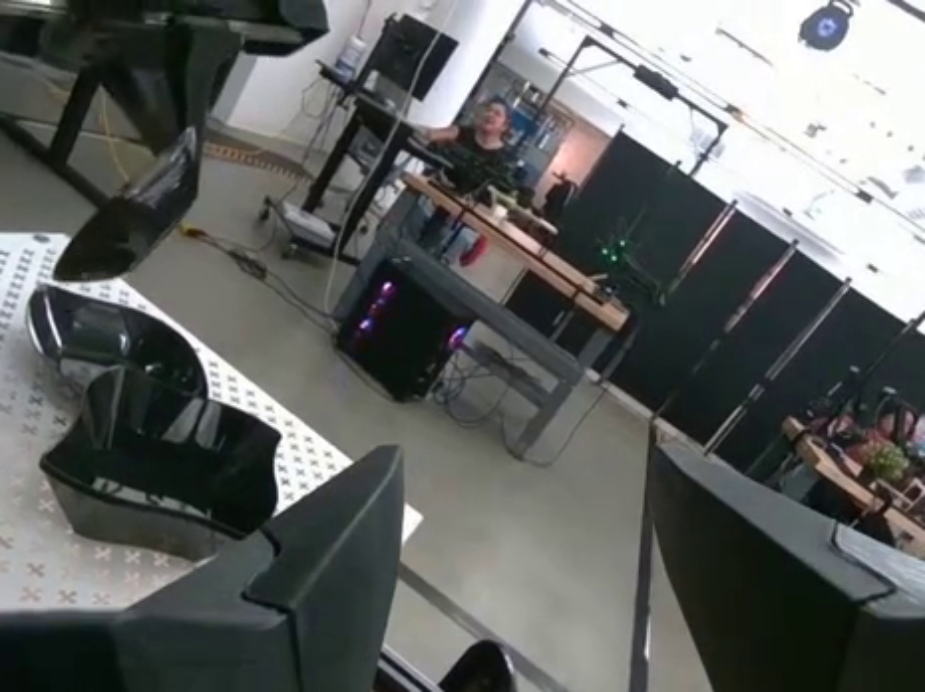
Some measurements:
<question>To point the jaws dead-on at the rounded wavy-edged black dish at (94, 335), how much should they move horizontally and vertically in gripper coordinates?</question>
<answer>20.7 centimeters left, then 4.9 centimeters down.</answer>
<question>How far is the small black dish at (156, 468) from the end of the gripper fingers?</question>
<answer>~24.8 centimeters.</answer>
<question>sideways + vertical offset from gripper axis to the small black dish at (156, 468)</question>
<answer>15.9 centimeters left, then 9.6 centimeters down.</answer>
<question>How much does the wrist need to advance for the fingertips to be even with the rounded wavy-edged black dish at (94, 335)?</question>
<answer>~21.7 centimeters.</answer>
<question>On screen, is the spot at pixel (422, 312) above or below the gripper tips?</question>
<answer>Above.</answer>
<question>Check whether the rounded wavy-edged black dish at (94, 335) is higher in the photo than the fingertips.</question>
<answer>Yes.</answer>
